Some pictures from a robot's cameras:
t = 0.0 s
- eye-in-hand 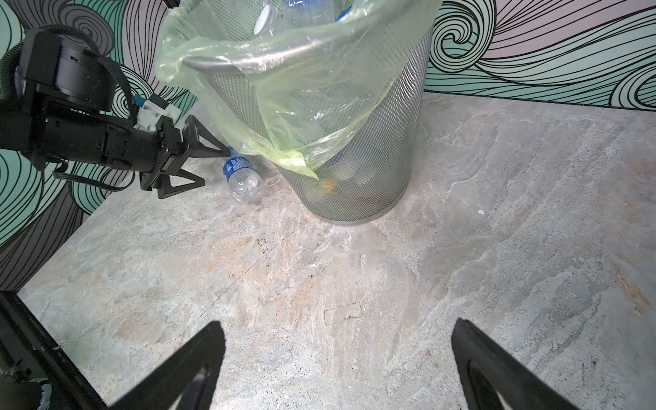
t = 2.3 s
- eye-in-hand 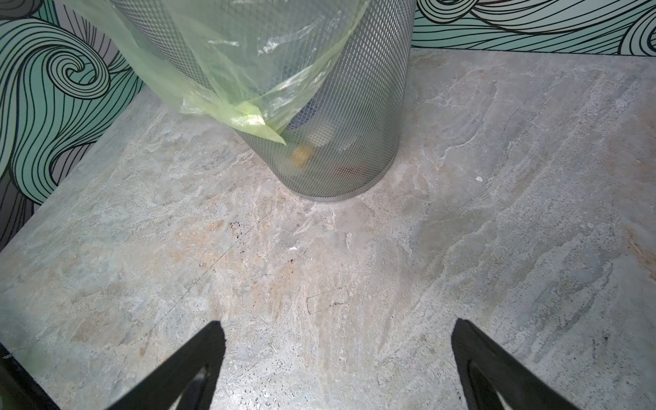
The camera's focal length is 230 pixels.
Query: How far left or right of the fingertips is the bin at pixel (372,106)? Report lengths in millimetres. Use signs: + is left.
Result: -37
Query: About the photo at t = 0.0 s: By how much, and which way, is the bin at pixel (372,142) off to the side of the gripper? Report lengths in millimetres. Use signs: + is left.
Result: -40
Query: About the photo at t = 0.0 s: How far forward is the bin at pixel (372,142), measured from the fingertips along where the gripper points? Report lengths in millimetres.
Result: 174
